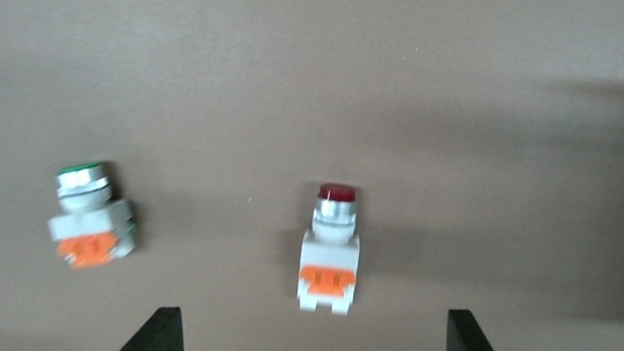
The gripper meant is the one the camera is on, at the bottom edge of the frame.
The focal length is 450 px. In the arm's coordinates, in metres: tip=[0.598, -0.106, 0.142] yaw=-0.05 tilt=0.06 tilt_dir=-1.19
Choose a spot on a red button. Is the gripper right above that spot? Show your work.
Red button: pixel (330, 252)
Where the gripper would land: (321, 234)
Offset right in the image: about 0.006 m
Offset up in the image: about -0.011 m
Image right, in the arm's axes = (cos(yaw), sin(yaw)) = (cos(-0.05), sin(-0.05)) = (0.999, -0.050)
Image up, in the arm's axes = (-sin(yaw), cos(yaw)) = (0.050, 0.999)
Move = offset right * image right + offset up * image up = 0.006 * (0.999, -0.050) + (-0.011) * (0.050, 0.999) = (0.005, -0.011) m
Target = tip + move = (0.598, -0.106) + (0.005, -0.011) = (0.603, -0.117) m
Length of the move = sqrt(0.005^2 + (-0.011)^2) = 0.012 m
Lined up (within 0.02 m)? 0.012 < 0.02, so yes
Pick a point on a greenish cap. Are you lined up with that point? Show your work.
Greenish cap: pixel (80, 167)
Where the gripper would land: (321, 234)
Offset right in the image: about -0.152 m
Offset up in the image: about 0.044 m
Image right, in the arm's axes = (cos(yaw), sin(yaw)) = (cos(-0.05), sin(-0.05)) = (0.999, -0.050)
Image up, in the arm's axes = (-sin(yaw), cos(yaw)) = (0.050, 0.999)
Move = offset right * image right + offset up * image up = -0.152 * (0.999, -0.050) + 0.044 * (0.050, 0.999) = (-0.150, 0.052) m
Target = tip + move = (0.598, -0.106) + (-0.150, 0.052) = (0.448, -0.054) m
Length of the move = sqrt((-0.150)^2 + 0.052^2) = 0.159 m
Lined up (within 0.02 m)? 0.159 >= 0.02, so no
